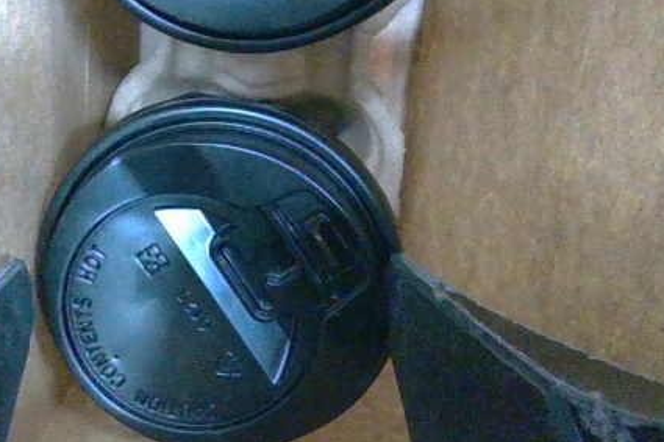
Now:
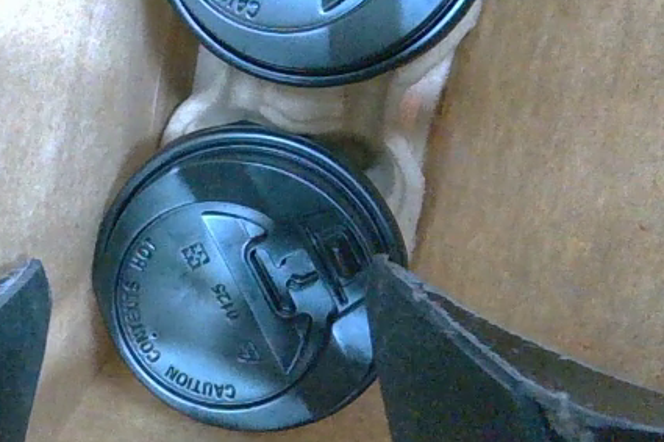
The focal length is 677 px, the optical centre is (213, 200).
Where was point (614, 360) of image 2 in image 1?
out of view
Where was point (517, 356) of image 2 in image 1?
on the gripper
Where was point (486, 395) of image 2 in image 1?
on the gripper
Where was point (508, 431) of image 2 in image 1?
on the gripper
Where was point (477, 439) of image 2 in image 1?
on the gripper
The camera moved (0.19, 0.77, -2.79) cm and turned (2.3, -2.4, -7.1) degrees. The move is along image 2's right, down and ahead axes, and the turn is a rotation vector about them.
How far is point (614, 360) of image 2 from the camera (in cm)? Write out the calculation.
In image 1: out of view, so can't triangulate
Depth by eye ≈ 13.5 cm
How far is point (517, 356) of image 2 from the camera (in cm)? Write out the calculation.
In image 1: it moves with the camera, so can't triangulate
Depth by eye ≈ 9.1 cm
